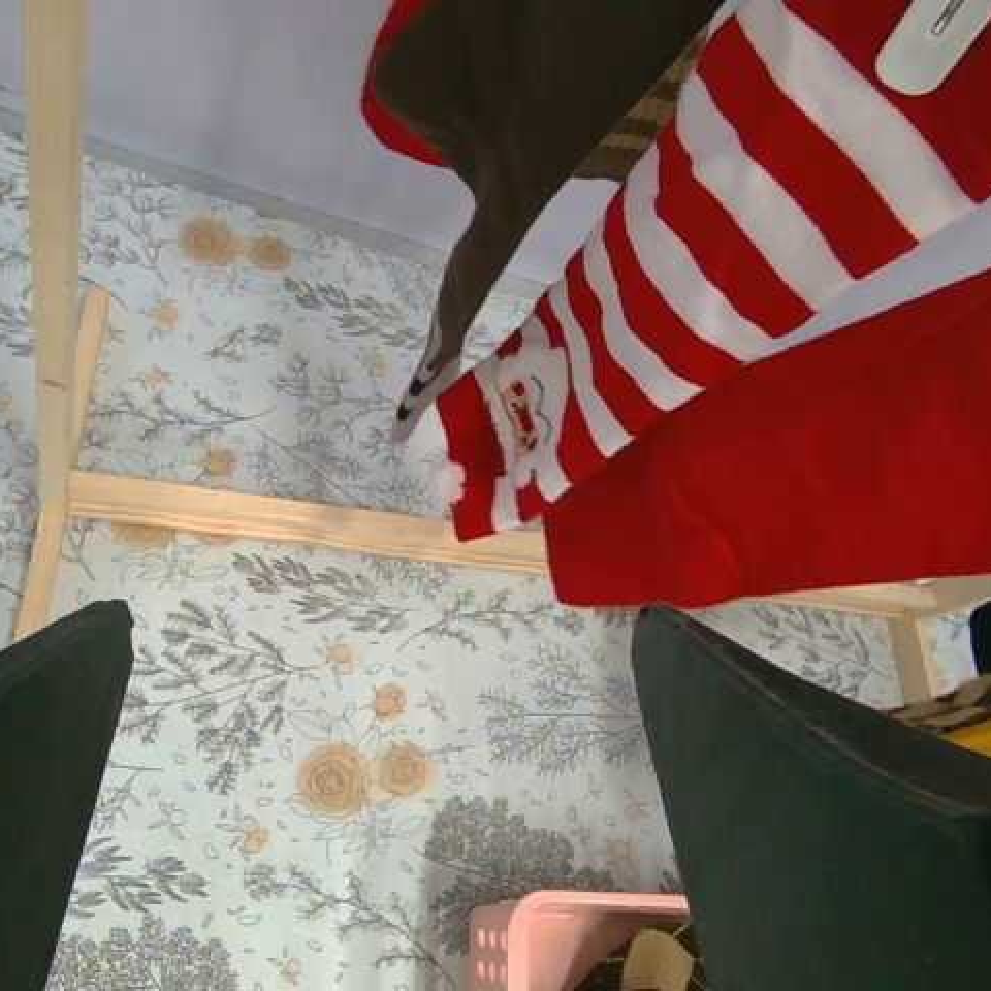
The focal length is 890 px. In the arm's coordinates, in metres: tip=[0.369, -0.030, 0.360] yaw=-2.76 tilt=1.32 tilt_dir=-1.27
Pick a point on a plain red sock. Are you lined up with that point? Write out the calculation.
Plain red sock: pixel (880, 455)
Going straight down, the gripper lands at: (173, 817)
Error right in the picture ~ 0.157 m
Error up in the picture ~ 0.074 m
Picture right, in the arm's axes = (cos(yaw), sin(yaw)) = (cos(-2.76), sin(-2.76)) = (-0.928, -0.372)
Picture up, in the arm's axes = (-sin(yaw), cos(yaw)) = (0.372, -0.928)
Move = error right * picture right + error up * picture up = 0.157 * (-0.928, -0.372) + 0.074 * (0.372, -0.928) = (-0.118, -0.127) m
New position = tip + move = (0.369, -0.030) + (-0.118, -0.127) = (0.251, -0.157) m
Distance to move = sqrt((-0.118)**2 + (-0.127)**2) = 0.173 m
Lined up (within 0.02 m)? 0.173 >= 0.02, so no
